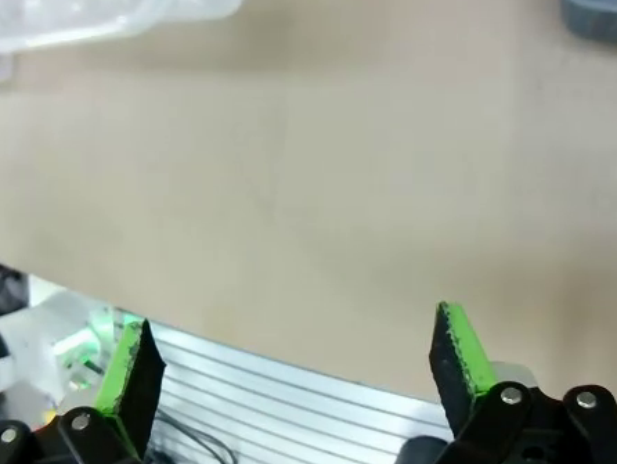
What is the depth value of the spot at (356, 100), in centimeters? 41.6
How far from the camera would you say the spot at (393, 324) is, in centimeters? 42.9
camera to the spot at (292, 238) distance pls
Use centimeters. 45.8
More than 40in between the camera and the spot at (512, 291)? Nope
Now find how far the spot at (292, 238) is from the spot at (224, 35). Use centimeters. 21.0
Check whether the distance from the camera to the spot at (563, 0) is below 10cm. Nope
